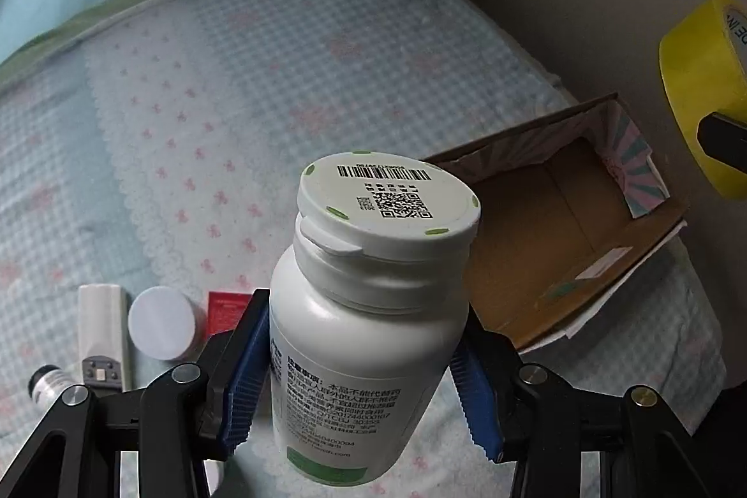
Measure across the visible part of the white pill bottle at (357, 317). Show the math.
True span ≈ 4.5 cm
Edge pixels: (270, 293), (456, 346)
Apparent span = sqrt((456 - 270)^2 + (346 - 293)^2) = 193 px
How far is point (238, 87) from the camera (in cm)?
45.7
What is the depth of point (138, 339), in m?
0.302
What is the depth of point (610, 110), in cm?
40.1
